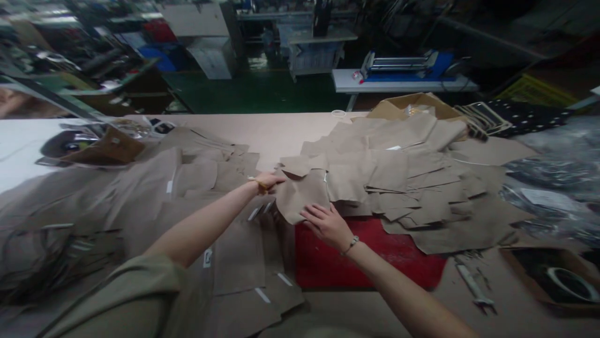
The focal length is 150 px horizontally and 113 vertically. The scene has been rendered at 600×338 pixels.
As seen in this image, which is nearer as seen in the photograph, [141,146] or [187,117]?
[141,146]

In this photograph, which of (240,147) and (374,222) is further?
(240,147)

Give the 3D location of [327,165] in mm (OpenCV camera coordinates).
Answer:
(142, -22, 608)

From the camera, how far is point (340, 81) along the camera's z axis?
1.339 m

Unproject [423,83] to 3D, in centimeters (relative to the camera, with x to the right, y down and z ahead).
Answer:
(111.2, -97.0, 126.8)

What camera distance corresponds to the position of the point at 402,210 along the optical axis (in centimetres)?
51.9

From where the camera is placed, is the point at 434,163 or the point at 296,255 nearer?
the point at 296,255

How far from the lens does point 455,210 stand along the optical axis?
512mm

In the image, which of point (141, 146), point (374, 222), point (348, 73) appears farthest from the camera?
point (348, 73)

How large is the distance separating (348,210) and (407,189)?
246 millimetres

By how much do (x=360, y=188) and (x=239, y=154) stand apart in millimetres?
580

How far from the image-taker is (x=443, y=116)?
760mm

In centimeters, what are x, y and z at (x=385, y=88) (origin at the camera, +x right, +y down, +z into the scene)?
(80.4, -94.1, 129.7)

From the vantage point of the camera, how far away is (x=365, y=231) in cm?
50.4

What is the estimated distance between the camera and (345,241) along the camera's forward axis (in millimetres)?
335

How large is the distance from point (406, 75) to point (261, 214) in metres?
1.834

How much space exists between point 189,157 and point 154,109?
1524 mm

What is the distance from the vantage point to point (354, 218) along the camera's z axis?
0.522m

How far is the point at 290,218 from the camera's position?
0.378 metres

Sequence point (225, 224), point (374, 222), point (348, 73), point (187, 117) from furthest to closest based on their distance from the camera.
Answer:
point (348, 73) → point (187, 117) → point (374, 222) → point (225, 224)

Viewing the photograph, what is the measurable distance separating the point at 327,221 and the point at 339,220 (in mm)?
40

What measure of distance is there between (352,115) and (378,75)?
0.814 meters

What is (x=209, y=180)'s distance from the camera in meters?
0.576
